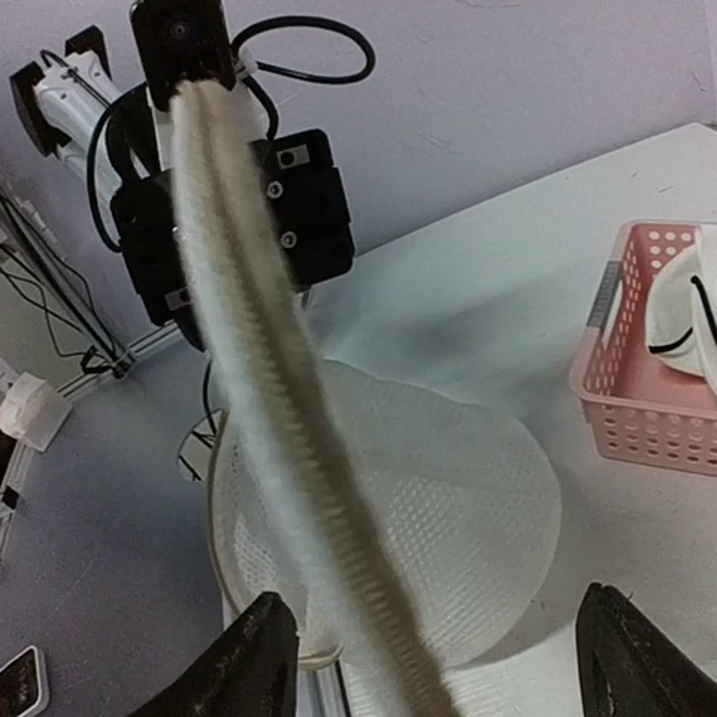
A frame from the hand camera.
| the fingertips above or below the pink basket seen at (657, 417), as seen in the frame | below |
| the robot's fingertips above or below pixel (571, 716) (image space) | above |
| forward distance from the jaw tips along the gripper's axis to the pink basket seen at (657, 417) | 19.0 cm |
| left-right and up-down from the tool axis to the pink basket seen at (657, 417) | right by 13.8 cm and down by 7.6 cm |
